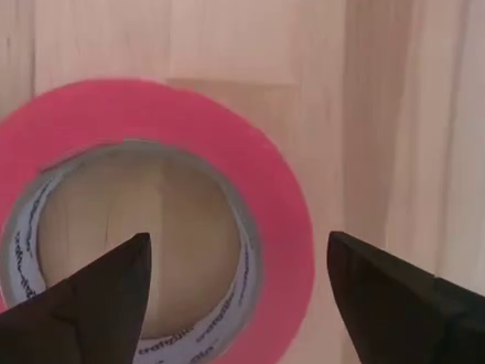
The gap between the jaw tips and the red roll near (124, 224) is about 0.050 metres.
